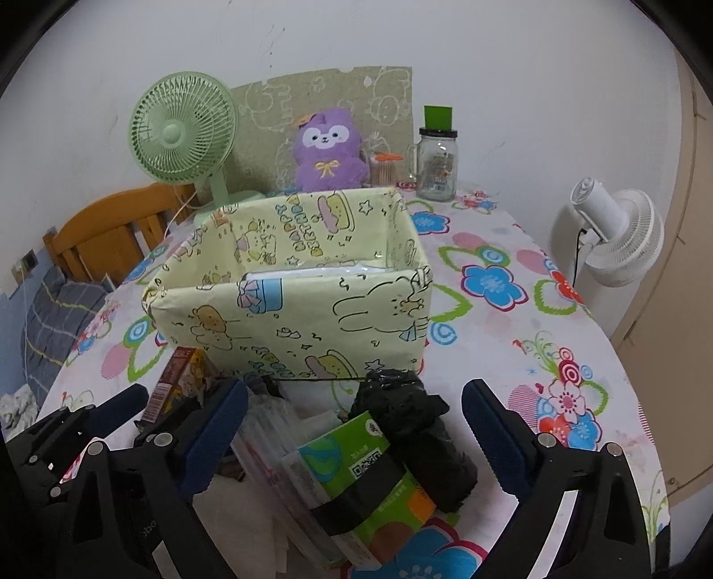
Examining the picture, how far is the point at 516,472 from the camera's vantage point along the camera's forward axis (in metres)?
0.062

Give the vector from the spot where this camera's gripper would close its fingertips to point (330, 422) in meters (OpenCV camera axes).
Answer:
(-0.016, 0.036, 0.030)

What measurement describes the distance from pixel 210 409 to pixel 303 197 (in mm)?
225

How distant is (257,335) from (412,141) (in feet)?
1.837

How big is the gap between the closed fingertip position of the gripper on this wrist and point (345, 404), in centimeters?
7.4

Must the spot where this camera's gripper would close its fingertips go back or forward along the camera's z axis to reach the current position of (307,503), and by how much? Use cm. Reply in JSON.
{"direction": "back", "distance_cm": 2.5}

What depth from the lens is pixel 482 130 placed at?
48.8cm

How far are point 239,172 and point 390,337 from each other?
61.1 centimetres

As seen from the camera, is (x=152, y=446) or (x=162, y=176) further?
(x=162, y=176)

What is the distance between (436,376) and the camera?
20.3cm

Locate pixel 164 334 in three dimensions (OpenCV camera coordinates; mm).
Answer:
(-139, 22, 165)

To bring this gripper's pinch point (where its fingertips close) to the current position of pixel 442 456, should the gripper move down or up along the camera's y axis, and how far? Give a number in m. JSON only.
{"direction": "down", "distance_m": 0.044}

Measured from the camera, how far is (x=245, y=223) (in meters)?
0.269

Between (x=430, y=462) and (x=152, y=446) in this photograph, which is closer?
(x=152, y=446)

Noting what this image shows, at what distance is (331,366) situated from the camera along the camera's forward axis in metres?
0.190

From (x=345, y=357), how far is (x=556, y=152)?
75.0cm

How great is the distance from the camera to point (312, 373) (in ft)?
0.646

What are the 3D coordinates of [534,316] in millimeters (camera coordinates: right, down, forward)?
(185, 11, 240)

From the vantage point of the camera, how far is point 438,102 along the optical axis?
459 millimetres

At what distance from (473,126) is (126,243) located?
1053mm

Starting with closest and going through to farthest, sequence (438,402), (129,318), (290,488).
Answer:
(290,488)
(438,402)
(129,318)

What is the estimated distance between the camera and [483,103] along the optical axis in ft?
1.458

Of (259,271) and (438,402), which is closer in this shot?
(438,402)

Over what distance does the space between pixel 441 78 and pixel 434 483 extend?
673 mm

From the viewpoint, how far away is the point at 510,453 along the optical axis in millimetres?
69

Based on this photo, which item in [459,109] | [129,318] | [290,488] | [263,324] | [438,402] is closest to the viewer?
[290,488]

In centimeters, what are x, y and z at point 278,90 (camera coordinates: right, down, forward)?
(-16.6, -47.0, 44.6)
